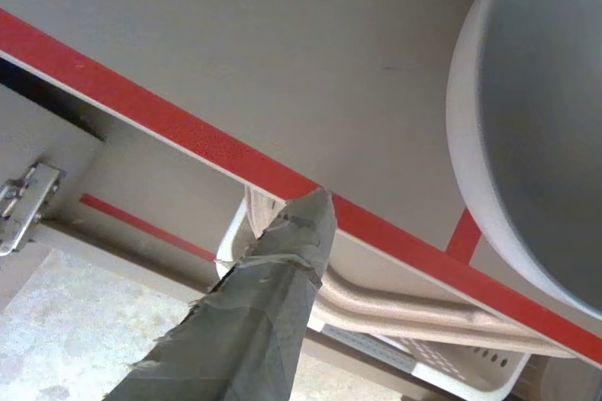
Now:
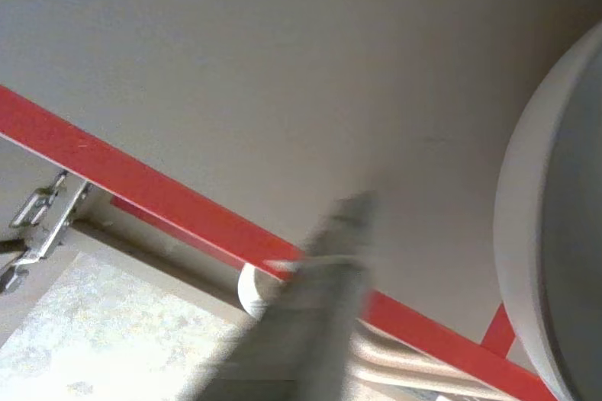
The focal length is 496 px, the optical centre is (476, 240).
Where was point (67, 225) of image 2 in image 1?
[38, 218]
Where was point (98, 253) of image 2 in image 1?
[71, 249]
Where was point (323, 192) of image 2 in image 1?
[296, 112]
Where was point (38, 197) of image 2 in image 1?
[9, 189]
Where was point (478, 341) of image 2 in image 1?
[442, 249]
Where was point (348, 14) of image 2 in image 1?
out of view
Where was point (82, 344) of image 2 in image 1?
[55, 347]
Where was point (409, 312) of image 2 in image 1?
[378, 221]
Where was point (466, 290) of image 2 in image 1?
[429, 203]
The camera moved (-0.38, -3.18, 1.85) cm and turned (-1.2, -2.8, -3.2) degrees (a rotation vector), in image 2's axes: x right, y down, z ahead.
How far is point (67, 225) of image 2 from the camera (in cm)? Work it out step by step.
Same point in image 1: (38, 218)
Lens distortion: too large to triangulate
Depth ≈ 39.3 cm
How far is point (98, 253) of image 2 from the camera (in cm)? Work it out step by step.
Same point in image 1: (71, 249)
Lens distortion: too large to triangulate
Depth ≈ 42.7 cm
